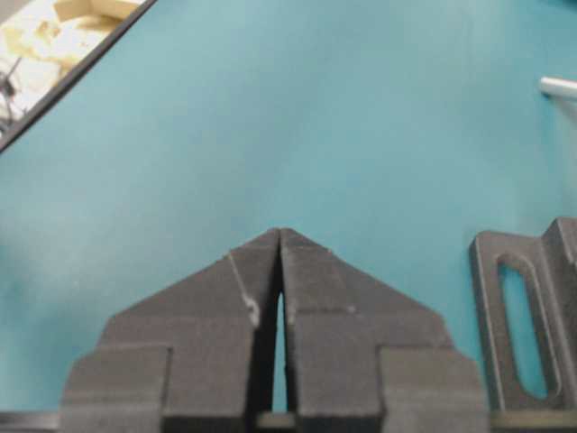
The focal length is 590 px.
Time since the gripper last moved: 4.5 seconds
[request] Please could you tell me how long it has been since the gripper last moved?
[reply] 4.5 seconds
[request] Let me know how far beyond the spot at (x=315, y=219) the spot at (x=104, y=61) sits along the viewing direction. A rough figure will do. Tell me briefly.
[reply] The gap is 0.07 metres.
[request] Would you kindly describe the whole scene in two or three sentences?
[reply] Dark gripper fingers reach in from the bottom over a mostly clear teal surface. A grey piece with a long rounded slot is at the right, and a pale rod-like item pokes in at the upper right. In the top-left corner, part of what looks like a tan container with pale contents is visible beyond a dark edge.
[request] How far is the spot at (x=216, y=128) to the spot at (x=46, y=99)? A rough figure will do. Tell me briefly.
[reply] About 0.09 metres apart.
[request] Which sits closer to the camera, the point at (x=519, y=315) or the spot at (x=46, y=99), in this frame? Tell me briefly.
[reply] The point at (x=519, y=315).
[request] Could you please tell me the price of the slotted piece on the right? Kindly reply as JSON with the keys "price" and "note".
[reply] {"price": null, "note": "The price can't be told from the photo."}
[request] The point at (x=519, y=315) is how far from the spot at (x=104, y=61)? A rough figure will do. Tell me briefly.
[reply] I get 0.27 metres.
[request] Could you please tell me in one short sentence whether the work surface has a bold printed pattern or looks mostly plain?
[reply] The work surface looks mostly plain, with no bold printed pattern.
